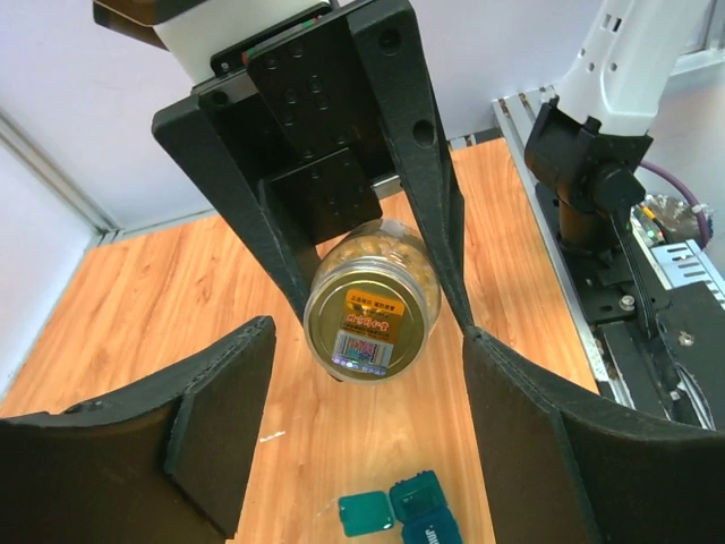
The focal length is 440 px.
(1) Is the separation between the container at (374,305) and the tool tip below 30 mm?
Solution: yes
